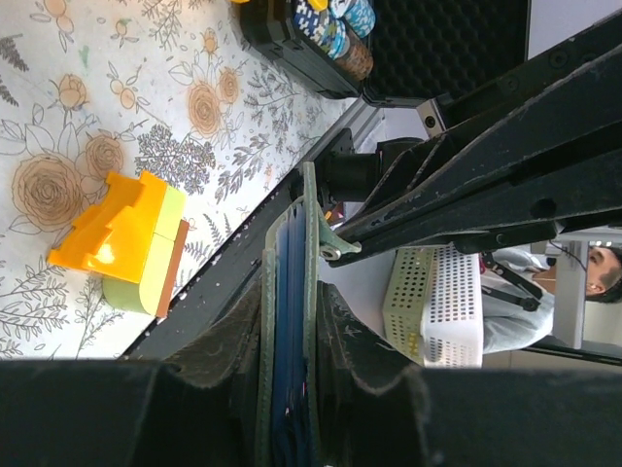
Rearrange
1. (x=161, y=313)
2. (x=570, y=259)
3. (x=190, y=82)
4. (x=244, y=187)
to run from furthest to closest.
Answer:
(x=570, y=259) > (x=244, y=187) > (x=190, y=82) > (x=161, y=313)

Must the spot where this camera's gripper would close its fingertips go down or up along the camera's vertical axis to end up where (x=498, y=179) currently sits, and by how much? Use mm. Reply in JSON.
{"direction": "up", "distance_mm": 40}

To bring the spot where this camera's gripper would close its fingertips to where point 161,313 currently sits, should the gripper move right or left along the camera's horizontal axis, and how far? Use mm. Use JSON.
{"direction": "left", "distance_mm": 87}

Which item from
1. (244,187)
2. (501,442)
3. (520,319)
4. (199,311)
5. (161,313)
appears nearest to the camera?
(501,442)

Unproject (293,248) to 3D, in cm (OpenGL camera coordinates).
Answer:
(-0.5, -0.4, -11.5)

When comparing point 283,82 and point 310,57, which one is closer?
point 310,57

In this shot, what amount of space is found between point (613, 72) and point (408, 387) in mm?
145

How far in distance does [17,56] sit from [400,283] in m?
0.792

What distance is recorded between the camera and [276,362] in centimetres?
10.0

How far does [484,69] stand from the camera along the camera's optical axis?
555mm

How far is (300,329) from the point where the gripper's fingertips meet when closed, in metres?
0.043

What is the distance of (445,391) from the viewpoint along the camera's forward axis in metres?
0.031

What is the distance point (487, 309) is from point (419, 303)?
0.876 m

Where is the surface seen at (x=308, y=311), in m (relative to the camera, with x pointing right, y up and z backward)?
(-0.001, -0.020, -0.106)

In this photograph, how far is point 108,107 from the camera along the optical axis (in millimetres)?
251

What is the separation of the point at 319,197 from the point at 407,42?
244 millimetres

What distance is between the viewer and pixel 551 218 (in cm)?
15.0

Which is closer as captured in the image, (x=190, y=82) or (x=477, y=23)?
(x=190, y=82)

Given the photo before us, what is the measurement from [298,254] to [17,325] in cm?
17.8

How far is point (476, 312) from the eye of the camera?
2.493ft

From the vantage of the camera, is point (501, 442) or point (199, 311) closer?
point (501, 442)

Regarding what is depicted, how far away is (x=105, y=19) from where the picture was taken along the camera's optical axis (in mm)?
246

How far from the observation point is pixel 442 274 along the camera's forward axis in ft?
2.856

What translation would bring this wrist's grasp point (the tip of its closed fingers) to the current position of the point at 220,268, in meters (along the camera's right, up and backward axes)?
(-0.073, -0.010, -0.213)

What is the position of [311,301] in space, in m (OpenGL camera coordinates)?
(0.000, -0.017, -0.108)

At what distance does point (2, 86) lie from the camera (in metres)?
0.196

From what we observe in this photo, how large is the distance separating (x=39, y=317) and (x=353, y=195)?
38.3 centimetres
